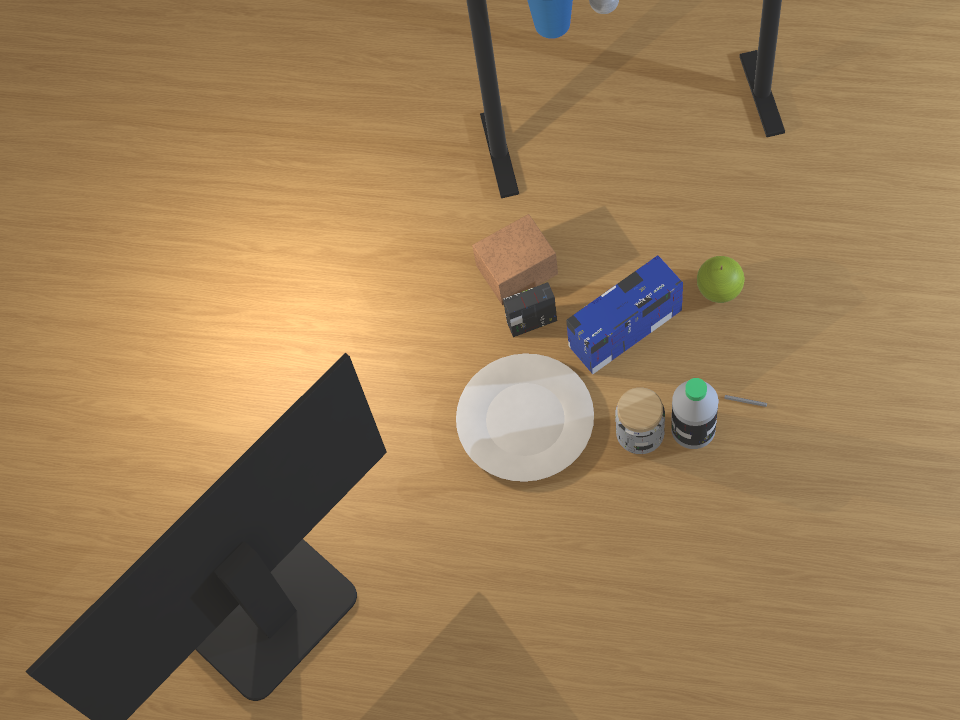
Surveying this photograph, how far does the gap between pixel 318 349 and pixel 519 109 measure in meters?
0.52

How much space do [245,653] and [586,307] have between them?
27.67 inches

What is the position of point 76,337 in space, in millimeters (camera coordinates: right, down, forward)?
(-635, -35, 2629)

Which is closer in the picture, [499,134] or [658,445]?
[658,445]

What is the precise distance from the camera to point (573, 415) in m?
2.49

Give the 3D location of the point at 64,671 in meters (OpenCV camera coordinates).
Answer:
(-0.497, 0.372, 1.998)

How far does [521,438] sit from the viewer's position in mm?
2487

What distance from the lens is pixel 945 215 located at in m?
2.58

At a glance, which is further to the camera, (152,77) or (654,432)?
(152,77)

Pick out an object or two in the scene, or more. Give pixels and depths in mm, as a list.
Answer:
- bottle (694, 413): 2356 mm
- plate (525, 417): 2500 mm

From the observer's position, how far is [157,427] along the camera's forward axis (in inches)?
100.49

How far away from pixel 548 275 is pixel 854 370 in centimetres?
48.4

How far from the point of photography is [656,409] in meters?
2.38

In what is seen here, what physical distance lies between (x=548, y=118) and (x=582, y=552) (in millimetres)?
738

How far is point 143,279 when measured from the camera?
8.733 ft

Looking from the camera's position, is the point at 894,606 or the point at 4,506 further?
the point at 4,506

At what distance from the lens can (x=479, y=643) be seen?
2.37 m

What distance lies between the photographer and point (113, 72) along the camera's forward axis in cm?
283.3
